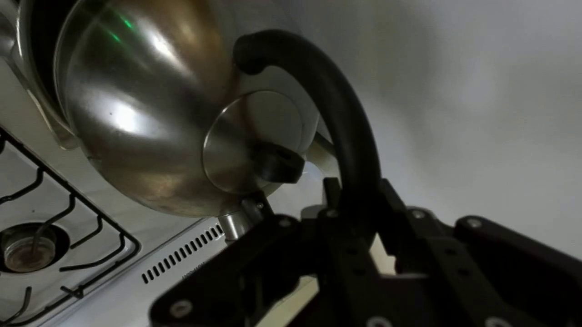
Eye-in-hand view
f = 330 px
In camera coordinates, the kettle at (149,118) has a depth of 17.5 cm.
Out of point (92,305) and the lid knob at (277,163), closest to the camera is the lid knob at (277,163).
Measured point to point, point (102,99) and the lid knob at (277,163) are 9.7 cm apart.
